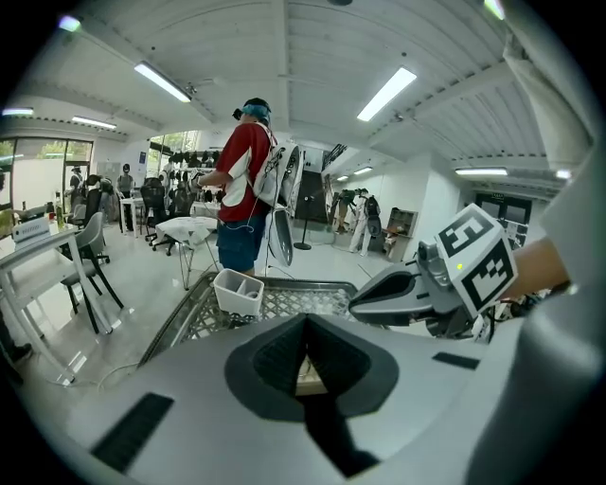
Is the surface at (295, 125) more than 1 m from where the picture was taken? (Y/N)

Y

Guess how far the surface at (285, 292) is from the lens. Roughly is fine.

0.5 m

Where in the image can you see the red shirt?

(245, 180)

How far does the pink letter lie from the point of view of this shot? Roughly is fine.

Not found

